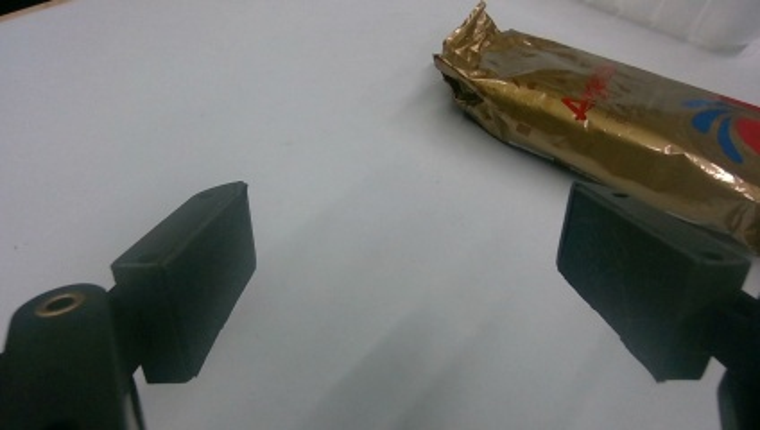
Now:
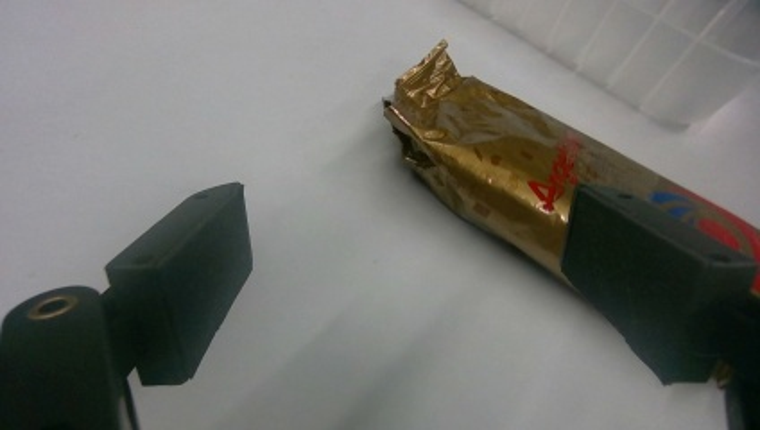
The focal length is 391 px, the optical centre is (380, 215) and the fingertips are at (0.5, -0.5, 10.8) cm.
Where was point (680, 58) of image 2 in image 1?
out of view
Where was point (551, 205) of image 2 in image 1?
[583, 115]
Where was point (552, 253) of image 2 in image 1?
[591, 158]
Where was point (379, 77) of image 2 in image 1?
[430, 44]
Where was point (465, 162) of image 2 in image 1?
[505, 90]
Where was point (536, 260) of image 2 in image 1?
[577, 168]
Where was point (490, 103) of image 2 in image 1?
[527, 47]
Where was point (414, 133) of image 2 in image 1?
[461, 74]
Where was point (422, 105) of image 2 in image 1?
[468, 59]
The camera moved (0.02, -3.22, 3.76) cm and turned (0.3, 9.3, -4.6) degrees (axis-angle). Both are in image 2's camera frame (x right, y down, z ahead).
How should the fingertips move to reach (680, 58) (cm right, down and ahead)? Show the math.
Match in image 1: out of view, so can't triangulate
Depth by eye: about 21.8 cm
Right of the camera: about 17.0 cm
Down from the camera: about -8.9 cm
From the fingertips = (right, down, depth) - fingertips = (17.0, -8.9, 21.8) - (0.5, -0.5, 10.8) = (16.5, -8.4, 11.0) cm
Between the fingers? no
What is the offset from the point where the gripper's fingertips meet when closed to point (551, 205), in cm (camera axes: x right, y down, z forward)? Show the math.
Match in image 1: (583, 115)
Lens distortion: small
Corrected for the turn = (583, 115) rotated by (-0.3, -9.3, 4.6) degrees = (515, 137)
Parallax in y = 137 - 205 = -68 px
Pixels from centre = 137 - 215 = -78 px
Depth = (focal length * move down - pixels from centre * move ahead) / parallax = (391 * (-3.22) - (-78) * 3.76) / (-68) = (-1259.02 - (-293.28)) / (-68) = -965.74 / (-68) = 14.2 cm
Right of the camera = (x - centre x) * depth / focal length = (551 - 380) * 14.2 / 391 = 6.2 cm
Down from the camera = (y - centre y) * depth / focal length = (205 - 215) * 14.2 / 391 = -0.4 cm
From the fingertips = (right, down, depth) - fingertips = (6.2, -0.4, 14.2) - (0.5, -0.5, 10.8) = (5.7, 0.1, 3.4) cm
Between the fingers? no
